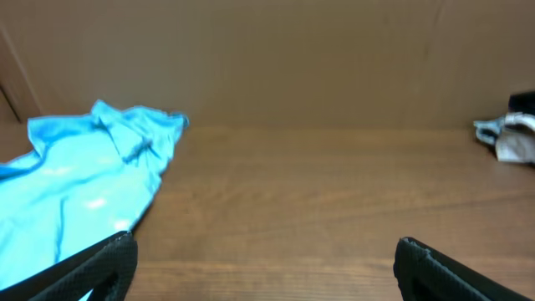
Question: left shift needed to align gripper with the blue cloth @ [78, 186]? True or false?
Answer: True

Question: If we only count the gripper's forward direction, how far is the blue cloth @ [78, 186] from the fingertips?
Answer: 22.1 centimetres

